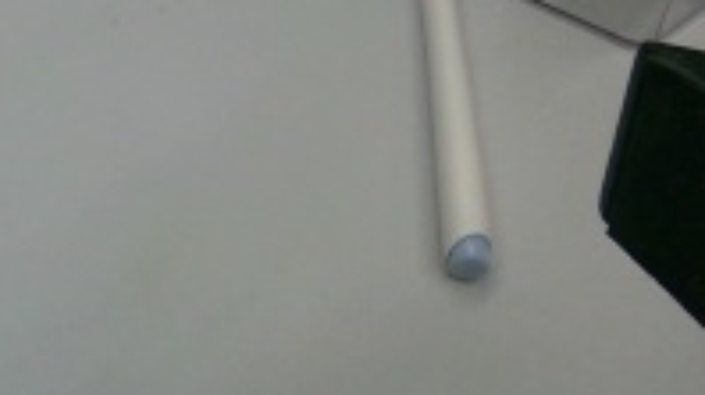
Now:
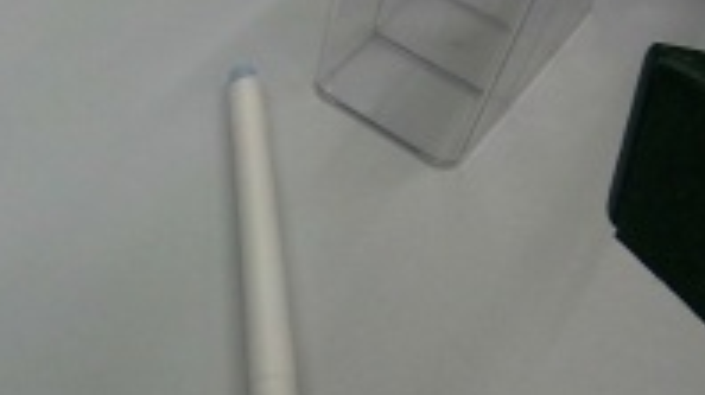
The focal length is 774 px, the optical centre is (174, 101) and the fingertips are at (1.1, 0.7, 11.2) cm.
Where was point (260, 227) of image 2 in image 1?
[451, 68]
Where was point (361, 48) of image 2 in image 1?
out of view
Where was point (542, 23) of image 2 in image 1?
out of view
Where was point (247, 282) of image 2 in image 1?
[436, 110]
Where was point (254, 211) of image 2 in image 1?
[445, 58]
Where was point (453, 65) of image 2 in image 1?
out of view
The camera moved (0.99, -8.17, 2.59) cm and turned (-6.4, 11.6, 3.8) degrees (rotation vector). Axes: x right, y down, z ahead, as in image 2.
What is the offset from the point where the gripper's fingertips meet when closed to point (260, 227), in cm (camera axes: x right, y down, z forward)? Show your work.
Same point in image 1: (451, 68)
Lens distortion: small
Without the rotation = (451, 68) rotated by (6.4, -11.6, -3.8) degrees = (281, -28)
Parallax in y = -28 - 227 = -255 px
Pixels from centre = -28 - 101 = -129 px
Depth = (focal length * move down - pixels from centre * move ahead) / parallax = (774 * (-8.17) - (-129) * 2.59) / (-255) = (-6323.58 - (-334.11)) / (-255) = -5989.47 / (-255) = 23.5 cm
Right of the camera = (x - centre x) * depth / focal length = (260 - 174) * 23.5 / 774 = 2.6 cm
Down from the camera = (y - centre y) * depth / focal length = (227 - 101) * 23.5 / 774 = 3.8 cm
From the fingertips = (right, down, depth) - fingertips = (2.6, 3.8, 23.5) - (1.1, 0.7, 11.2) = (1.5, 3.1, 12.3) cm
Between the fingers? no
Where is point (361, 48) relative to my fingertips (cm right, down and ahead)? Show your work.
Same point in image 1: out of view, so can't triangulate
Estimated depth ~ 25.9 cm
Right of the camera = (x - centre x) * depth / focal length = (361 - 174) * 25.9 / 774 = 6.3 cm
Down from the camera = (y - centre y) * depth / focal length = (48 - 101) * 25.9 / 774 = -1.8 cm
From the fingertips = (right, down, depth) - fingertips = (6.3, -1.8, 25.9) - (1.1, 0.7, 11.2) = (5.2, -2.5, 14.7) cm
Between the fingers? no
